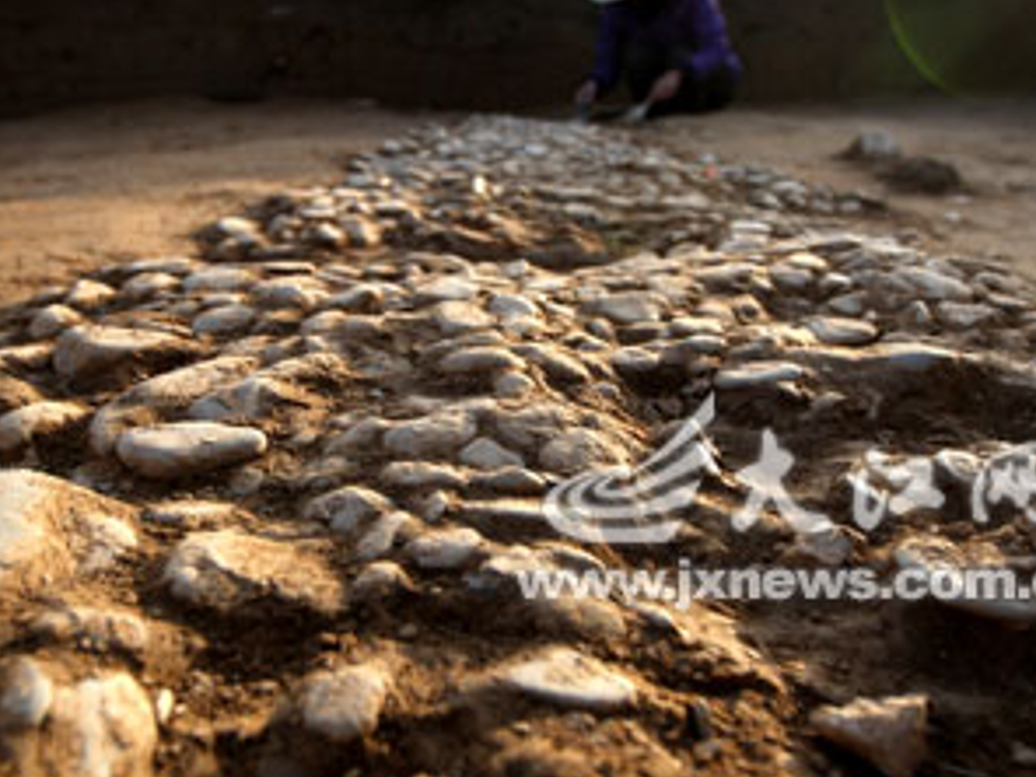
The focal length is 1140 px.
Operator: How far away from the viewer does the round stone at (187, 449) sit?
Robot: The round stone at (187, 449) sits about 37.1 in away.
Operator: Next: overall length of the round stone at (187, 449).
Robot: 4.8 in, roughly.
